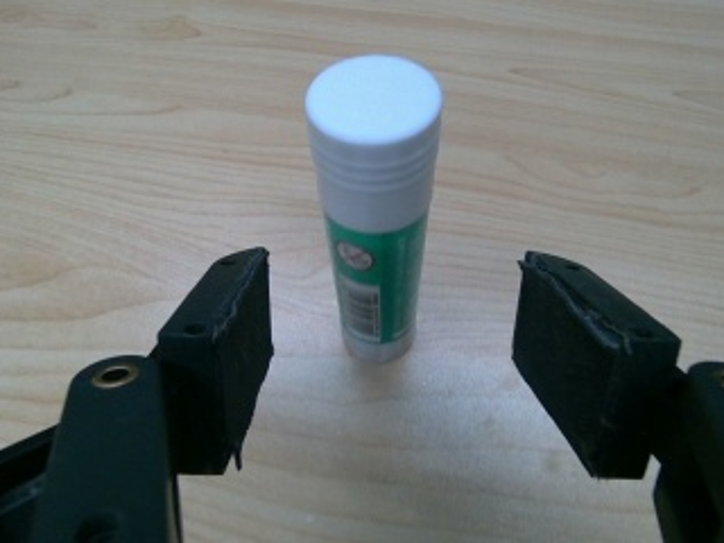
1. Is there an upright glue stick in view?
yes
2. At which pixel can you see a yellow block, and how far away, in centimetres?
not in this picture
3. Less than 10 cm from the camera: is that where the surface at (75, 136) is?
no
